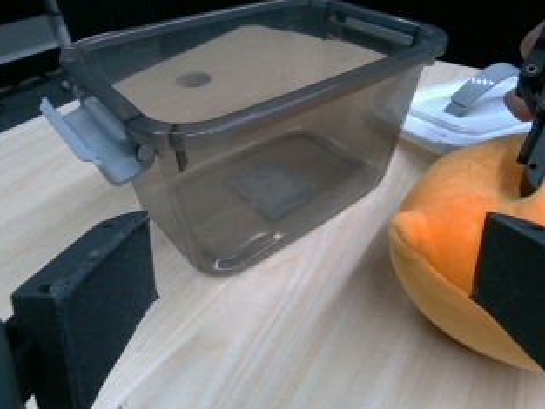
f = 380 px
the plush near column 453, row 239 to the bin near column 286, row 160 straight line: 10.2 cm
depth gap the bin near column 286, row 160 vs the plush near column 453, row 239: 4.7 cm
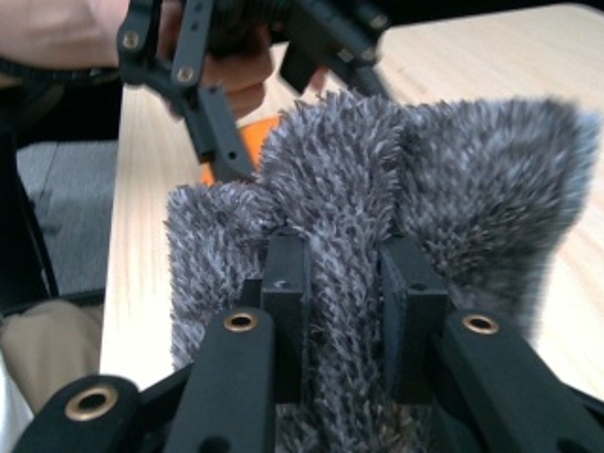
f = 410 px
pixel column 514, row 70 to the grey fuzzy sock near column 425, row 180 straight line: 41.2 cm
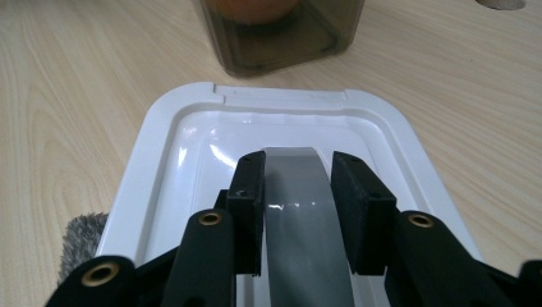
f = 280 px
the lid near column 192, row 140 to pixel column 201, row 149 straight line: 1.1 cm
